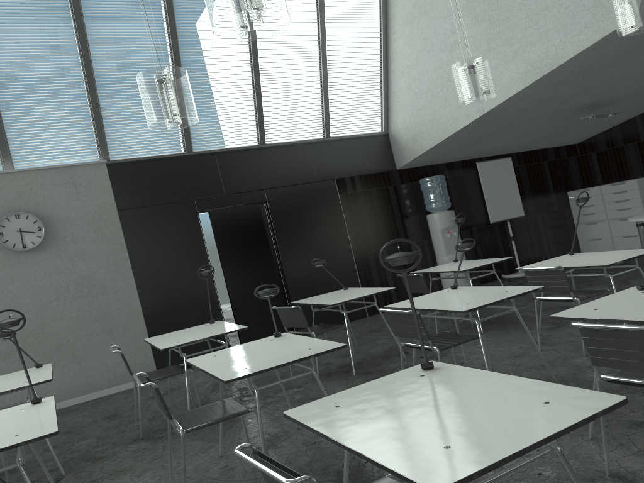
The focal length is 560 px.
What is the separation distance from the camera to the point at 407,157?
315 inches

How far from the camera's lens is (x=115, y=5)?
616 cm

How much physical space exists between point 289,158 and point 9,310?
16.6ft

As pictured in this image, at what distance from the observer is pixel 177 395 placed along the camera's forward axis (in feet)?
17.8

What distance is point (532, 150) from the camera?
31.5 ft

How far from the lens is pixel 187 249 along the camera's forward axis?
267 inches

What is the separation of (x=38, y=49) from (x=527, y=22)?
16.9ft

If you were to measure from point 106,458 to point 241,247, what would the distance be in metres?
3.36

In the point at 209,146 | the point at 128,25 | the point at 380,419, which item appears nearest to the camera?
the point at 380,419

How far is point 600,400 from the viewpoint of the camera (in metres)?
1.58

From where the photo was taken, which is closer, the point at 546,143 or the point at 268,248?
the point at 268,248

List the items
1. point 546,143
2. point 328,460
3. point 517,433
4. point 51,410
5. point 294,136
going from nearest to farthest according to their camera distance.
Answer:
point 517,433
point 51,410
point 328,460
point 294,136
point 546,143

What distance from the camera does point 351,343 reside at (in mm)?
5207

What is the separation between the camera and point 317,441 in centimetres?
351

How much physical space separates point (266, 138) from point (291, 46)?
123 cm

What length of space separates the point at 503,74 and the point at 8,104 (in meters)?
5.35

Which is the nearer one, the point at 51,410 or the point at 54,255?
the point at 51,410

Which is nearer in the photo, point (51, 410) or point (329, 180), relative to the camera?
point (51, 410)

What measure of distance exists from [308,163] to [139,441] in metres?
4.43

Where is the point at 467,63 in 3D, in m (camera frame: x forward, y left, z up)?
(5.24, -1.37, 1.67)

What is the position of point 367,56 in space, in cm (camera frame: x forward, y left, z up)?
(783, -64, 259)

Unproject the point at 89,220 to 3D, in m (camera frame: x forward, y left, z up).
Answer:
(6.11, 2.54, 0.23)

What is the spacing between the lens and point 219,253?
22.0 feet
